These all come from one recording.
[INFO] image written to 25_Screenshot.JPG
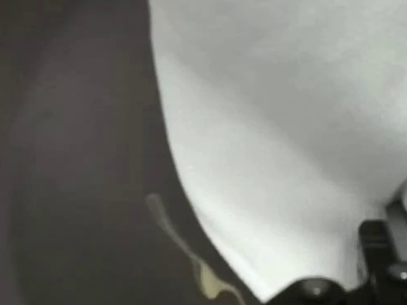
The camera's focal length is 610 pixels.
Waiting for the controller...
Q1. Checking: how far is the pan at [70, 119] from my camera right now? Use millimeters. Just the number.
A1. 218

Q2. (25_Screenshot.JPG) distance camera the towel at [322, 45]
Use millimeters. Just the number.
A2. 138

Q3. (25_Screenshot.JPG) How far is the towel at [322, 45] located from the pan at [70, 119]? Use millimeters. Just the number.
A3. 107

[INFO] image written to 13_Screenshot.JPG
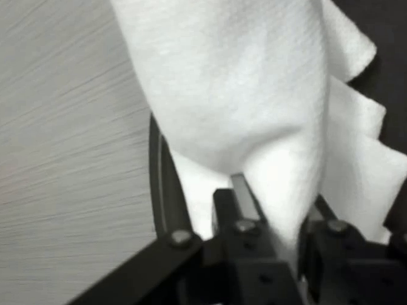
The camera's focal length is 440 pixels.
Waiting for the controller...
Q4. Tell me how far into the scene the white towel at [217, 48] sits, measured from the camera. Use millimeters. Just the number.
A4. 137

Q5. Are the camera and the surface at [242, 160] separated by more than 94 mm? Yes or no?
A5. yes

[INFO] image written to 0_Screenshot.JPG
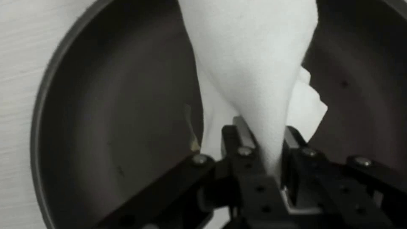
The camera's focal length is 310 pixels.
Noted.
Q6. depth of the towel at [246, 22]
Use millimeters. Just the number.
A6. 135

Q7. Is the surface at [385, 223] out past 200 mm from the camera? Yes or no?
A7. no

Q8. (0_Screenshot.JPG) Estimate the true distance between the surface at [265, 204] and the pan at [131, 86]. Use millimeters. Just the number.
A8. 205

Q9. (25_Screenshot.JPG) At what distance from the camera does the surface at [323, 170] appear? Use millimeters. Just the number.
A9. 154

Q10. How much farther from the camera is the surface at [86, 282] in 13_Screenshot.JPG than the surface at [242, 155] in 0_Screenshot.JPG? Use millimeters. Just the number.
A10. 218

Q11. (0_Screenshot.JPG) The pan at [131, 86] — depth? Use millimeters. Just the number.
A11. 273

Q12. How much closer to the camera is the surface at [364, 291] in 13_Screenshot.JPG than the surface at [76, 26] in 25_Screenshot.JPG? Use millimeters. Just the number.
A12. 111

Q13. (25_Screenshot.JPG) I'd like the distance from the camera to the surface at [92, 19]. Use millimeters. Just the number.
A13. 207

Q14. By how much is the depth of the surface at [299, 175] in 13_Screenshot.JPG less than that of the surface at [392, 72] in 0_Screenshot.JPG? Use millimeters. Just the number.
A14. 88

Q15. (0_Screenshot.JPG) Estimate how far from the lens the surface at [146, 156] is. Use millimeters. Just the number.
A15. 288

